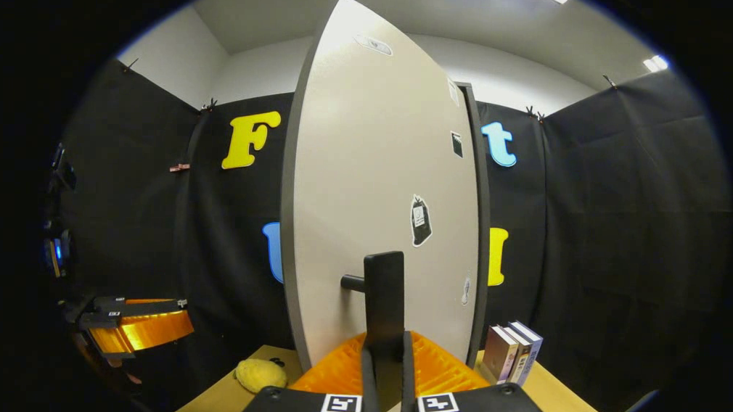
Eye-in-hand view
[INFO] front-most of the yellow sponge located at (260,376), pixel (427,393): pixel (427,393)
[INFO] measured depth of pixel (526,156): 1.022 meters
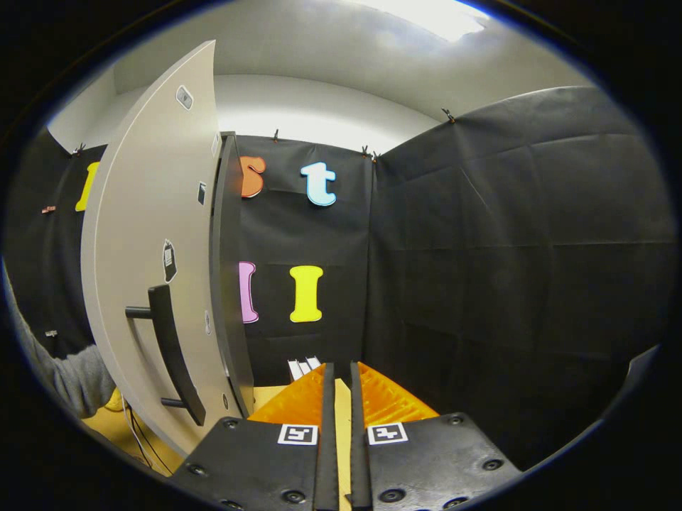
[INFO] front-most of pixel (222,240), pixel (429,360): pixel (222,240)
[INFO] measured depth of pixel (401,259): 1.049 meters
